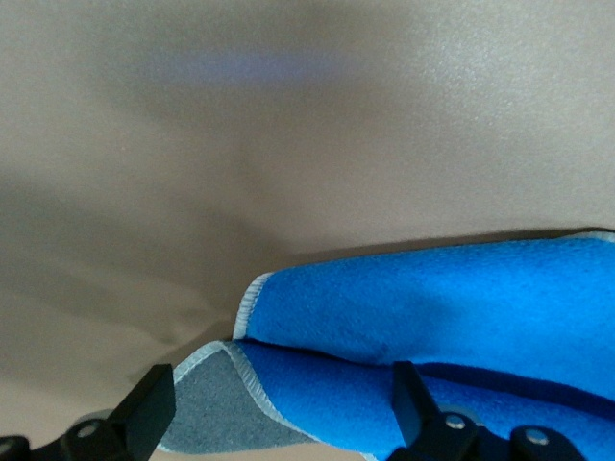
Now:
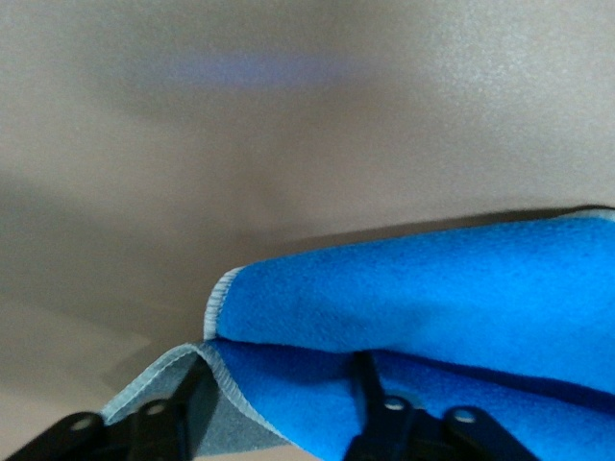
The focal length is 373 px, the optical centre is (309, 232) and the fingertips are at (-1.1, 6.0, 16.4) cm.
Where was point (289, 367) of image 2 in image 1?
[310, 369]
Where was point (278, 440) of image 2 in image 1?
[296, 438]
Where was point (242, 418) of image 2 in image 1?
[264, 417]
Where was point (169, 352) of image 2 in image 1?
[199, 350]
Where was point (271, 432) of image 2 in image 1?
[290, 430]
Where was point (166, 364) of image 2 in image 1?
[196, 362]
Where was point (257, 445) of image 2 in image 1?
[276, 442]
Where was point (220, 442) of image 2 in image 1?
[242, 439]
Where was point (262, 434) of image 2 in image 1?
[282, 433]
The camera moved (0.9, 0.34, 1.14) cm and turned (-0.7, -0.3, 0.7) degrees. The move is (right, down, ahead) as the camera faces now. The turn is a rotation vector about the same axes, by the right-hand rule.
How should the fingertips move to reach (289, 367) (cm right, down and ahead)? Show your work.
In image 1: (310, 369)
Lens distortion: small
With the camera's turn undone = (310, 369) rotated by (0.7, 0.3, -0.7) degrees = (314, 364)
Shift in x = 314 − 289 = 25 px
Pixels from centre = 314 − 309 = 5 px
Depth = (focal length × move right − pixels from centre × move ahead) / shift = (373 × 0.9 − 5 × 1.14) / 25 = (335.7 − 5.7) / 25 = 330 / 25 = 13.2 cm
Right of the camera = (x − centre x) × depth / focal length = (289 − 309) × 13.2 / 373 = -0.7 cm
Down from the camera = (y − centre y) × depth / focal length = (367 − 232) × 13.2 / 373 = 4.8 cm
From the fingertips = (right, down, depth) − fingertips = (-0.7, 4.8, 13.2) − (-1.1, 6.0, 16.4) = (0.4, -1.2, -3.2) cm
Would the fingertips close on that exact spot? maybe
